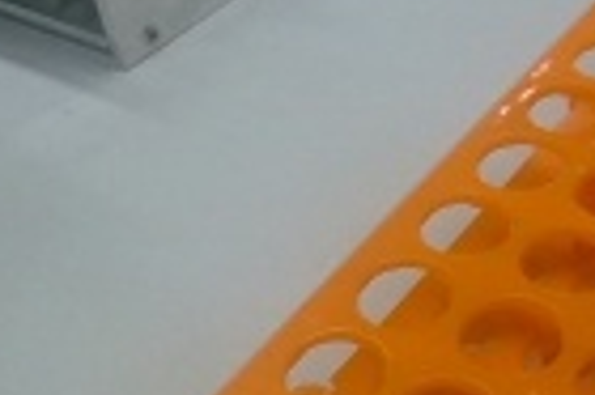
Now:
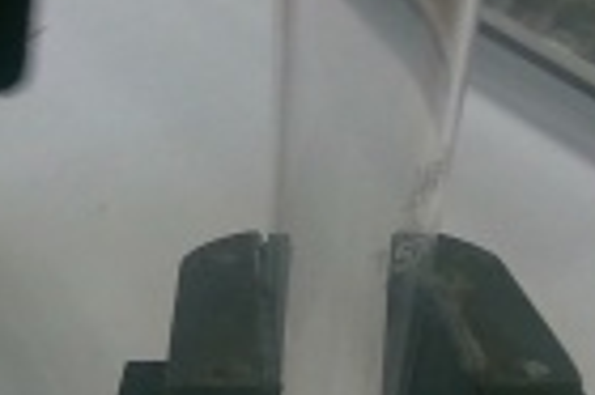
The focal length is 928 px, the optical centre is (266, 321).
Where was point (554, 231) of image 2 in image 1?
[4, 117]
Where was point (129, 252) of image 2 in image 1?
out of view
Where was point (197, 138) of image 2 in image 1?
out of view
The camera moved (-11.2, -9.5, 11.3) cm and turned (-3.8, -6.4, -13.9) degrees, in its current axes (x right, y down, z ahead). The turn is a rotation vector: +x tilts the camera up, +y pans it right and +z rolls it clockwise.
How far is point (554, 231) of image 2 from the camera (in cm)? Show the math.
In image 1: (4, 117)
Lens distortion: small
Corrected for the turn = (4, 117) rotated by (3.8, 6.4, 13.9) degrees = (171, 12)
Disparity in x = 171 - 554 = -383 px
Pixels from centre = 171 - 266 = -95 px
Depth = (focal length · move right - pixels from centre · move ahead) / disparity = (928 · (-11.2) - (-95) · 11.3) / (-383) = (-10393.6 - (-1073.5)) / (-383) = -9320.1 / (-383) = 24.3 cm
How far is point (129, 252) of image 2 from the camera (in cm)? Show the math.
In image 1: out of view, so can't triangulate
Depth ≈ 25.4 cm
